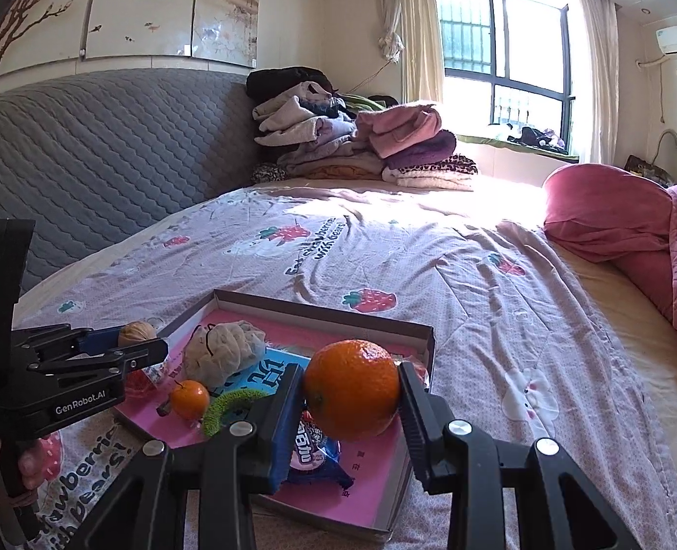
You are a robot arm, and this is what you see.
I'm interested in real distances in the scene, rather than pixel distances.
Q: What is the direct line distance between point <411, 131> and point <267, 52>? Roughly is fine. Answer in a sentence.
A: That's roughly 1.37 metres.
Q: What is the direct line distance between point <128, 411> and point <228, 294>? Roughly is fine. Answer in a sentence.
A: That's roughly 0.21 metres.
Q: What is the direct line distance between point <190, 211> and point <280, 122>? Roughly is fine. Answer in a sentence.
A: That's roughly 0.63 metres.
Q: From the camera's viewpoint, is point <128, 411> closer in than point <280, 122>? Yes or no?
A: Yes.
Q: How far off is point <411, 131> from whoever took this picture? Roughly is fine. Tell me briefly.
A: About 1.03 metres.
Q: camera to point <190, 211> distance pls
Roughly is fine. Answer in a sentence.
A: It's about 0.84 metres away.
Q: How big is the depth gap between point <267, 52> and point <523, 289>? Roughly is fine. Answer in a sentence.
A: Depth difference is 1.18 metres.
